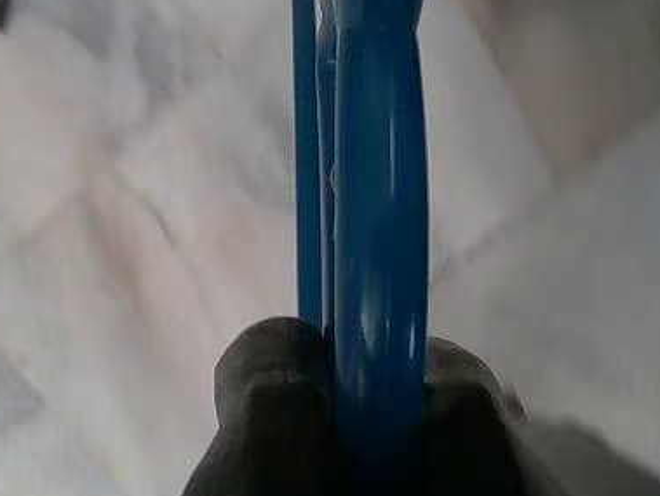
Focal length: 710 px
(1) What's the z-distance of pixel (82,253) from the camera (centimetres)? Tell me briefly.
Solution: The distance from the camera to pixel (82,253) is 67.2cm.
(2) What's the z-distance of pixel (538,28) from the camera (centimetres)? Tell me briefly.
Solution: The distance from the camera to pixel (538,28) is 65.9cm.
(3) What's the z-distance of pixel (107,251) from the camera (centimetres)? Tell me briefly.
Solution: The distance from the camera to pixel (107,251) is 67.1cm.
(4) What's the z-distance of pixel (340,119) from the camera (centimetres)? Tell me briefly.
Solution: The distance from the camera to pixel (340,119) is 7.4cm.
